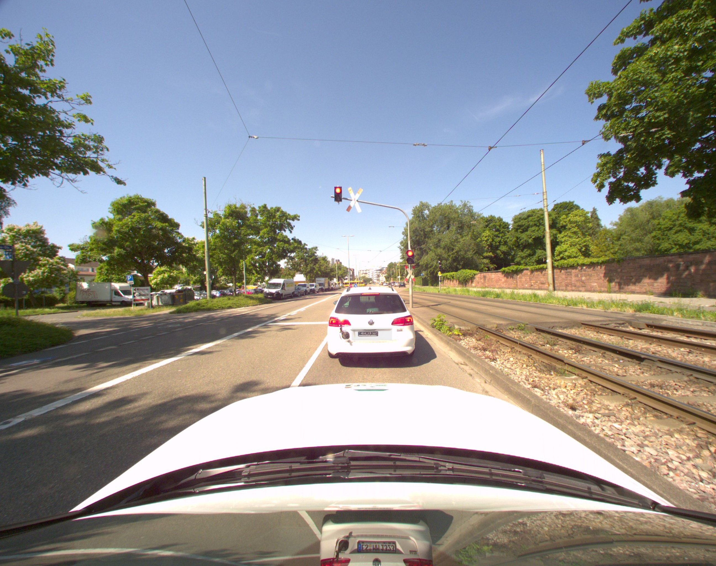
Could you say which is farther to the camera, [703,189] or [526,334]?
[703,189]

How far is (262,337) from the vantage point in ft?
25.3

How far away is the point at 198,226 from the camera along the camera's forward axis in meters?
24.4

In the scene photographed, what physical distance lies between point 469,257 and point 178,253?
45006 mm

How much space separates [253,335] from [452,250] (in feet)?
157

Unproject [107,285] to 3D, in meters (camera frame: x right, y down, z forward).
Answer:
(-32.75, 0.56, 34.25)

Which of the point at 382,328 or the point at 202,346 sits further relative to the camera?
the point at 202,346

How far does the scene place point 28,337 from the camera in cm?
840

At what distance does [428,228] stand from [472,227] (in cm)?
843

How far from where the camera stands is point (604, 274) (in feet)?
53.8

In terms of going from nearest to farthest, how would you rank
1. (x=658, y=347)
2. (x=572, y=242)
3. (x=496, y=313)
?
1. (x=658, y=347)
2. (x=496, y=313)
3. (x=572, y=242)

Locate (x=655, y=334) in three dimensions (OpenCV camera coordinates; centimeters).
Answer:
(705, 127, 646)

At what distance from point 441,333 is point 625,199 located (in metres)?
13.7

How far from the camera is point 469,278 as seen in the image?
3792 centimetres

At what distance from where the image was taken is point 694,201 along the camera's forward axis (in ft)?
37.0

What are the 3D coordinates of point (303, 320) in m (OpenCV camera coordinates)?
(-2.51, 1.62, 11.34)

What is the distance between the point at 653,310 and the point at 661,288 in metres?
7.49

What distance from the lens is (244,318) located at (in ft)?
42.5

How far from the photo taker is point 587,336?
6.63 meters

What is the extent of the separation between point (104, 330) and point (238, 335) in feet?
28.9

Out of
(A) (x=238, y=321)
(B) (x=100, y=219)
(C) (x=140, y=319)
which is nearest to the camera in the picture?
(A) (x=238, y=321)

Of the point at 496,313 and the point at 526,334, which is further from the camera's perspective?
the point at 496,313

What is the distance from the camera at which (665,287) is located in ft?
43.0
